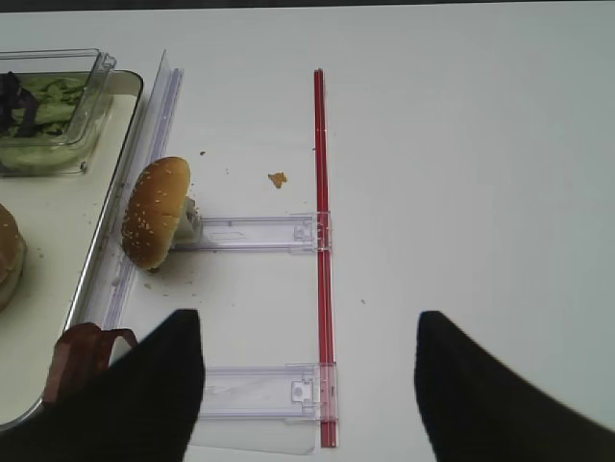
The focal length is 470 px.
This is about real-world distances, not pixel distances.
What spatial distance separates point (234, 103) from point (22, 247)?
246 mm

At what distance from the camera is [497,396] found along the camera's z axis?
0.079 metres

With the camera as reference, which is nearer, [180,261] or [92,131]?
[180,261]

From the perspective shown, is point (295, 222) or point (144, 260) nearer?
point (144, 260)

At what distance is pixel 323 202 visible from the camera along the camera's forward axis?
42.7cm

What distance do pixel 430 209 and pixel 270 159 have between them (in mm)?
160

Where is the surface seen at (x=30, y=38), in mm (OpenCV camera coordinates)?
(-348, -221, 589)

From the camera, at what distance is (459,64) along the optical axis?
545 mm

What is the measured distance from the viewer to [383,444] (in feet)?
1.006

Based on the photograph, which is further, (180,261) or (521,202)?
(521,202)

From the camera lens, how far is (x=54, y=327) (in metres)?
0.357

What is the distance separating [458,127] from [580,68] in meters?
0.179

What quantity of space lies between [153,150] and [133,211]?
0.492 feet

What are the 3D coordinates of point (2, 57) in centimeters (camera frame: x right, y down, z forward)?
(-33.5, -17.3, 51.5)

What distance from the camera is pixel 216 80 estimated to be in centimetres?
53.5

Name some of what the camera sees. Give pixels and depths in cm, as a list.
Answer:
- crumb [278, 179]: 44.5 cm

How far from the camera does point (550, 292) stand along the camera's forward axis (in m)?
0.370

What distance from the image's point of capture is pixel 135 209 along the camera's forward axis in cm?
33.4
